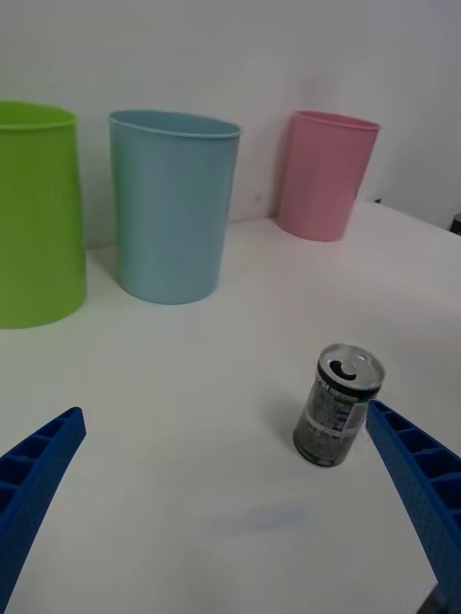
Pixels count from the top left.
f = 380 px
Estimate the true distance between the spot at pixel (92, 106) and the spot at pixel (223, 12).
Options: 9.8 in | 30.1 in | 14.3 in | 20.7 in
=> 9.8 in
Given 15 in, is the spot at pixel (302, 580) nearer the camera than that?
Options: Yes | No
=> Yes
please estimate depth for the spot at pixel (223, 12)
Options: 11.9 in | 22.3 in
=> 22.3 in
